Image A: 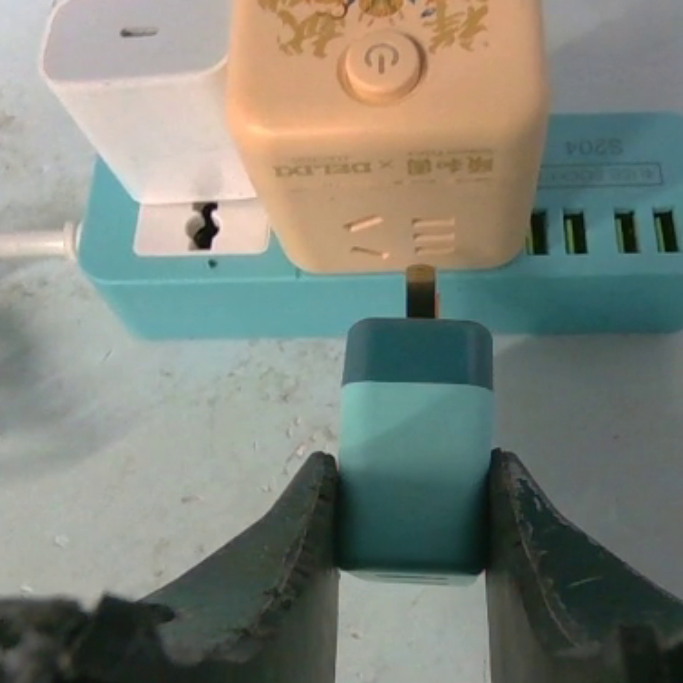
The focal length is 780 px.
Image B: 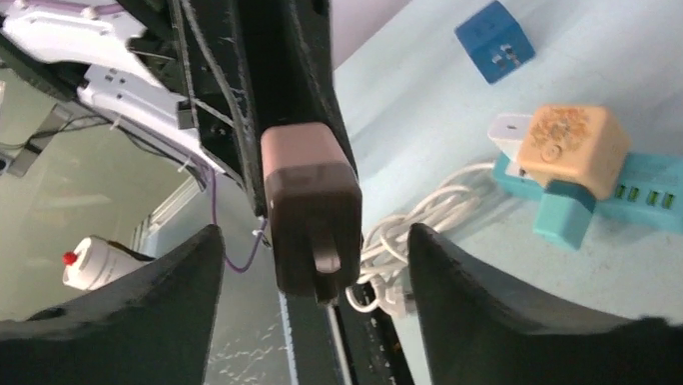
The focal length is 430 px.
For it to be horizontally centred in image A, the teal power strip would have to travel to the left.
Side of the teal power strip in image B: right.
